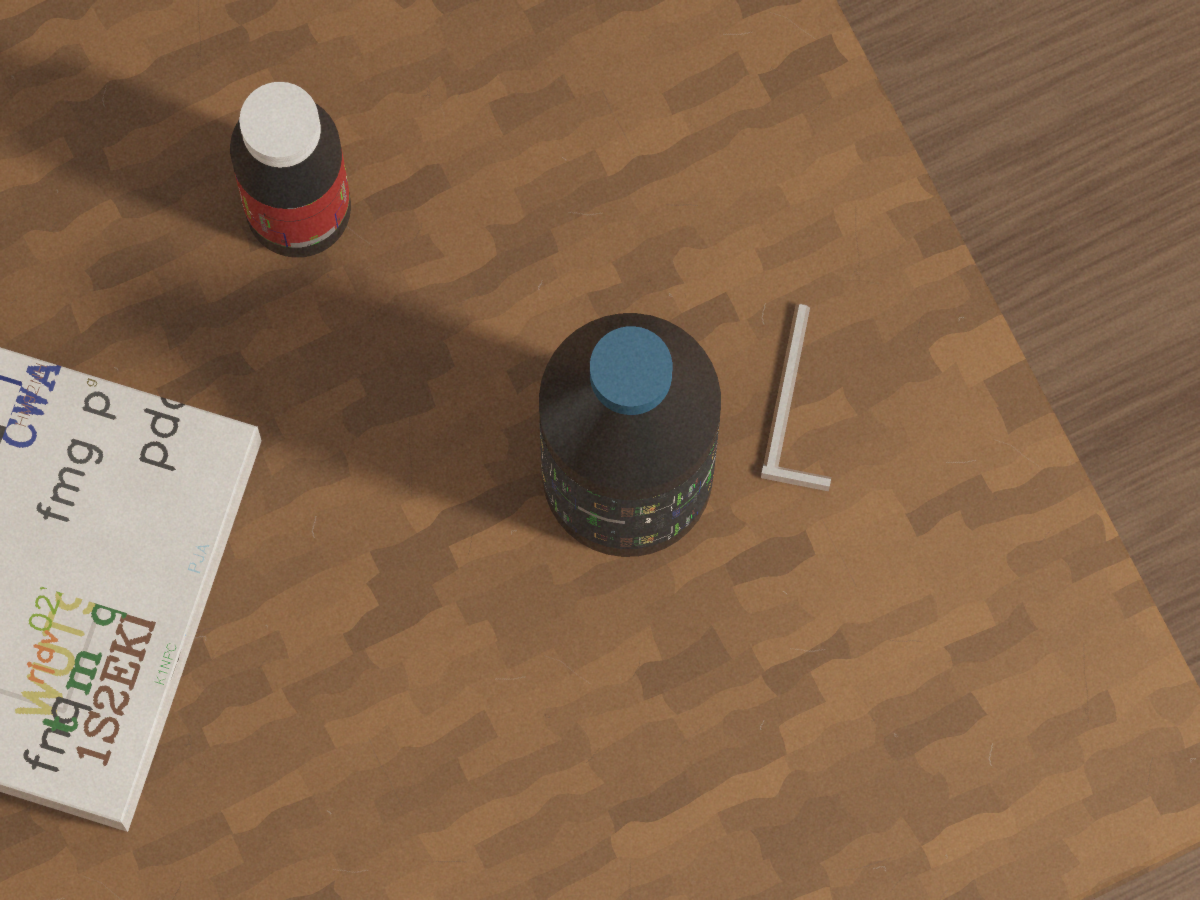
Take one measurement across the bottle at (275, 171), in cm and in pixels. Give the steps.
Physical size ≈ 4.2 cm
Endpoints: (236, 180), (343, 158)
Size in pixels = √((343 − 236)² + (180 − 158)²) = 109 px
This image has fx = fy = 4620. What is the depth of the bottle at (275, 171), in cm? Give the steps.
Distance from the camera = focal length × physical size / size in pixels = 4620 × 4.2 / 109 = 178.0 cm
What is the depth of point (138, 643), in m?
1.800
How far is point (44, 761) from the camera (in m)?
1.789
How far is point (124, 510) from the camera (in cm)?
181.2
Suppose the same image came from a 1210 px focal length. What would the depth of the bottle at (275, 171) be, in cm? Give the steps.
Distance from the camera = focal length × physical size / size in pixels = 1210 × 4.2 / 109 = 46.6 cm
